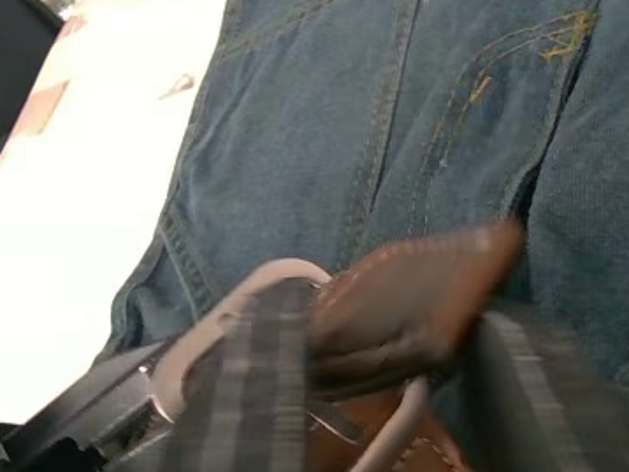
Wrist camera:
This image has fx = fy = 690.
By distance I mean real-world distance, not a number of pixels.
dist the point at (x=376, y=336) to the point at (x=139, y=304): 9 in
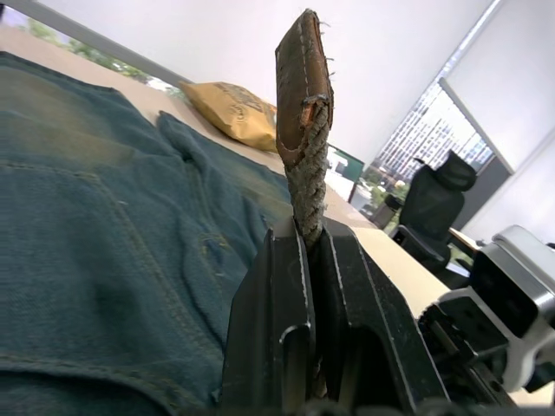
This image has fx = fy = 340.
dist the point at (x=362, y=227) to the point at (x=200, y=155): 16 in
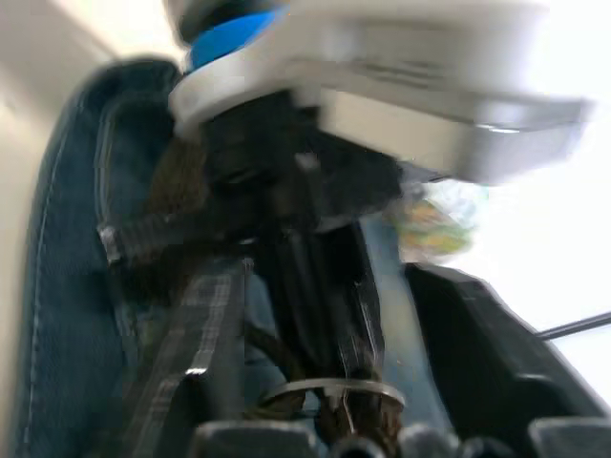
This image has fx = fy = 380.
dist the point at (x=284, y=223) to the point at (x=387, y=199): 1 in
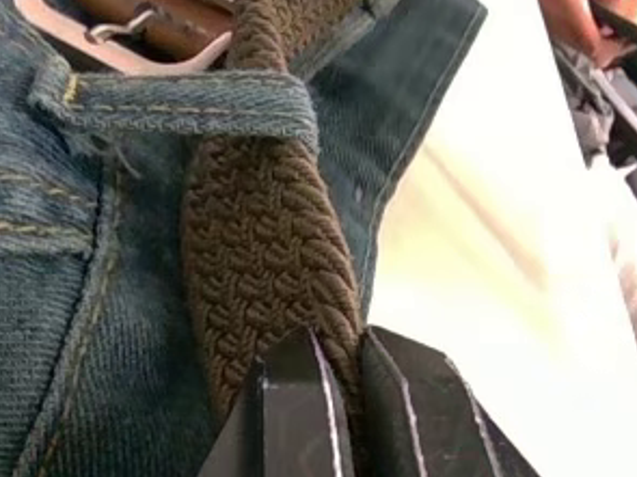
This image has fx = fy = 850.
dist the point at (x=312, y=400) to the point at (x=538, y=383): 6 in
